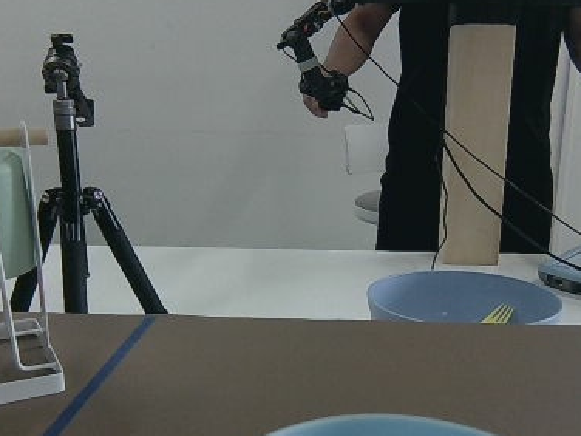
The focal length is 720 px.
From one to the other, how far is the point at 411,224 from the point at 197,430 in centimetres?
114.4

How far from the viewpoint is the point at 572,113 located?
2.396 meters

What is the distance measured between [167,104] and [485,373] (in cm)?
203.2

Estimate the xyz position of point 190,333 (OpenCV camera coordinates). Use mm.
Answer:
(-84, 97, 603)

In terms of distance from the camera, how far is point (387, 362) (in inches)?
21.26

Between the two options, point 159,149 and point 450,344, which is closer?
point 450,344

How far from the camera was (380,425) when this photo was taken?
0.605ft

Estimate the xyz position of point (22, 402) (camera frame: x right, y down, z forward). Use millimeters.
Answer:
(-178, 123, 478)

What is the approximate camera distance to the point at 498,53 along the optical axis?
1152mm

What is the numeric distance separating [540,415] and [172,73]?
2.102 m

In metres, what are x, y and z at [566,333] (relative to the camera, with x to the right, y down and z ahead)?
(0.235, 0.098, 0.596)

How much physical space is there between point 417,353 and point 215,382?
0.163 metres

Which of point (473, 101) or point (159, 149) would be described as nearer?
point (473, 101)

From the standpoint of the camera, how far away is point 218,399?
0.480 metres

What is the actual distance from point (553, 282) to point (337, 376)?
66.6cm

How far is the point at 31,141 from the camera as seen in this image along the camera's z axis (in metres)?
0.514

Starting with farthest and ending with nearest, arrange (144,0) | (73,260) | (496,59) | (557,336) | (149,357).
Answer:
(144,0)
(496,59)
(73,260)
(557,336)
(149,357)

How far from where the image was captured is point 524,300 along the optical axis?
758mm

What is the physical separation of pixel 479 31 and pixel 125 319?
2.549ft

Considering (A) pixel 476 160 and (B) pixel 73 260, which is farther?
(A) pixel 476 160

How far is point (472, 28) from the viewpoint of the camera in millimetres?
1149

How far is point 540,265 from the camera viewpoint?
1.193 metres

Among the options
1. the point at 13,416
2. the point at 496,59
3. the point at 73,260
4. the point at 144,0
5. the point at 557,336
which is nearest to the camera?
the point at 13,416
